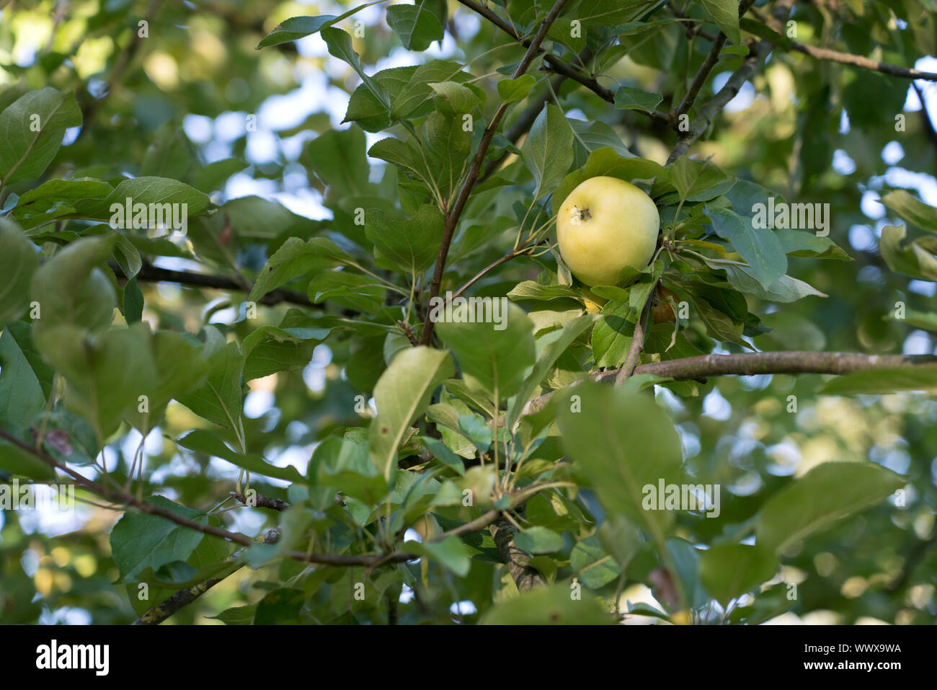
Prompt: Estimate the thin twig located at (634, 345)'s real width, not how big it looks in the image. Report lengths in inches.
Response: 0.3 inches

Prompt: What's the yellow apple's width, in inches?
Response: 2.8 inches

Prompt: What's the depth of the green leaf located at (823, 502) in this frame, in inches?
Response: 19.5 inches

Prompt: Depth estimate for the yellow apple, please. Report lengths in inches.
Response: 26.4 inches

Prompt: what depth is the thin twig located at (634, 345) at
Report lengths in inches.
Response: 26.2 inches

